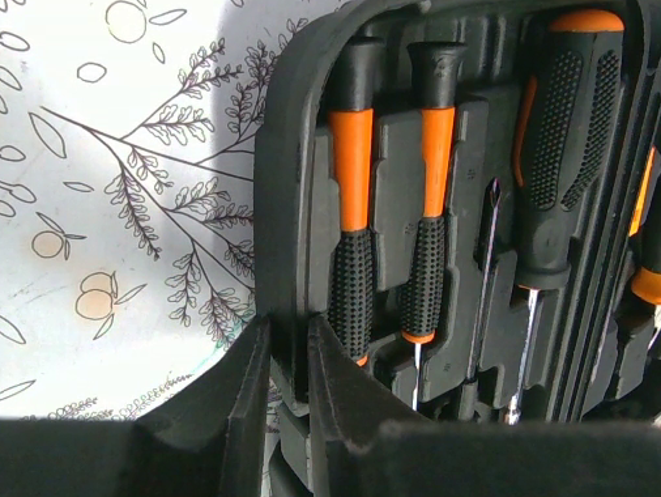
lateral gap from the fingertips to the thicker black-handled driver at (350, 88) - Right by 0.016 m
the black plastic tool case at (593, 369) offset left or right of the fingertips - Right by 0.150 m
